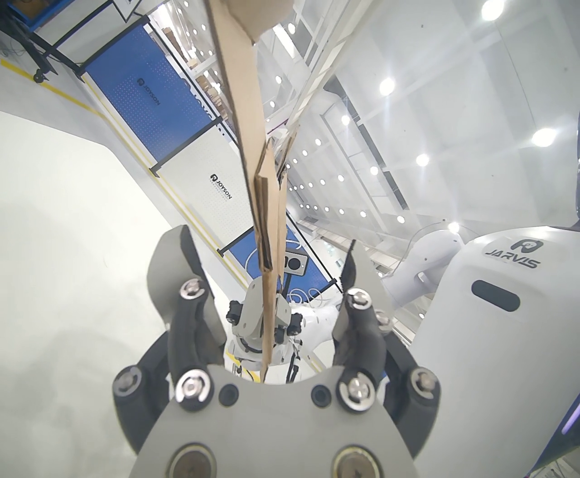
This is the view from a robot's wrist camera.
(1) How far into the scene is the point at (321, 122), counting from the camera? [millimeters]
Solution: 5803 mm.
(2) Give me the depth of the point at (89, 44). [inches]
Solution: 89.9 in.
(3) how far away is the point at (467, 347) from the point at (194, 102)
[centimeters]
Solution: 344.4 cm.
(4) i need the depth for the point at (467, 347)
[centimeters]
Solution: 27.9 cm.
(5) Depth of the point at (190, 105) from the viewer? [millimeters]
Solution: 2755 mm.
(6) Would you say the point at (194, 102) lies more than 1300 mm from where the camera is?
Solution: Yes.
